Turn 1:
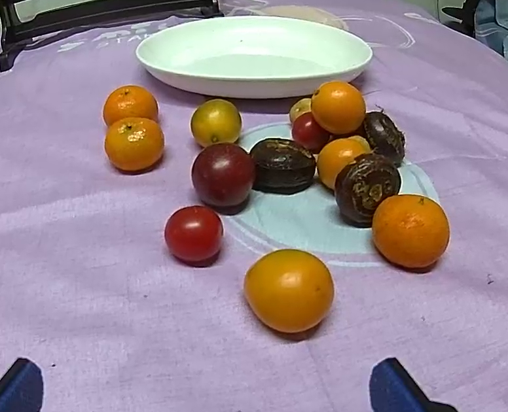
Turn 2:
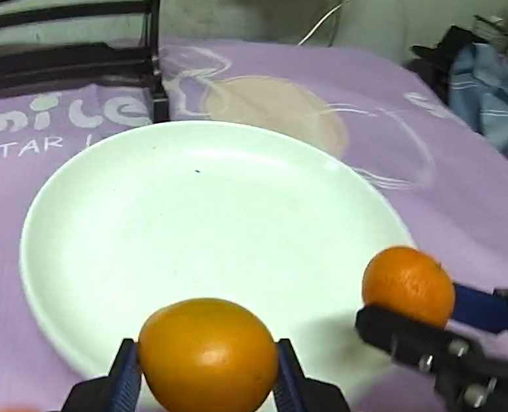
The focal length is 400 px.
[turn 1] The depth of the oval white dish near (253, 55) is 46.7 cm.
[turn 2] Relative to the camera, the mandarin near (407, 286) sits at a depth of 15.5 cm.
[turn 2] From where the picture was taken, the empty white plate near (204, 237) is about 27.8 cm away.
